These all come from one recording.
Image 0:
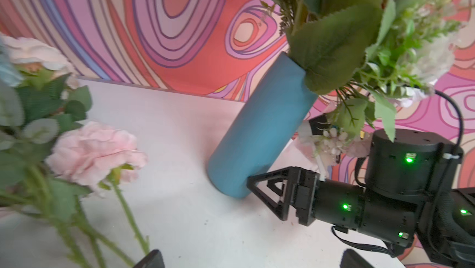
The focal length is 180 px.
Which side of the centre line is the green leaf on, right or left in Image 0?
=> right
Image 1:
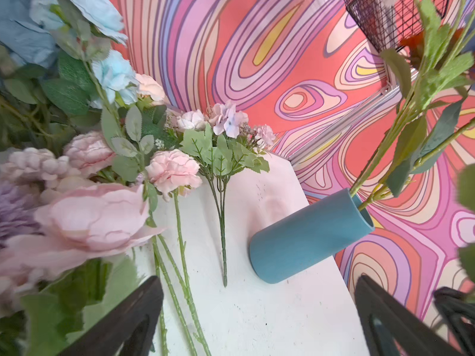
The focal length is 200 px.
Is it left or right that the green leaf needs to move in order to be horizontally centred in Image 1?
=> right
